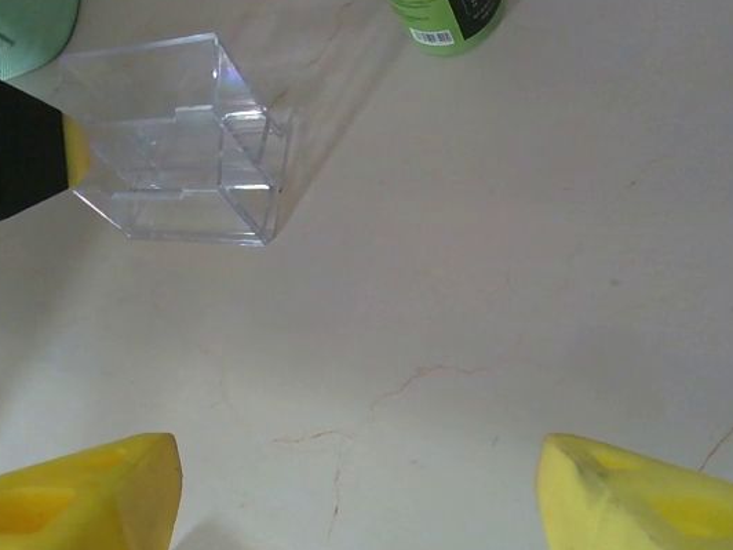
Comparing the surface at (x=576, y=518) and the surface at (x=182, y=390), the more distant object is the surface at (x=182, y=390).
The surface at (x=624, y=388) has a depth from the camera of 0.210 m.
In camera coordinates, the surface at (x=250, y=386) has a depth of 0.274 m.
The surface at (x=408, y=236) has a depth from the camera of 0.253 m.
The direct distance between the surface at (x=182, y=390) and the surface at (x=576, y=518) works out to 0.248 m.
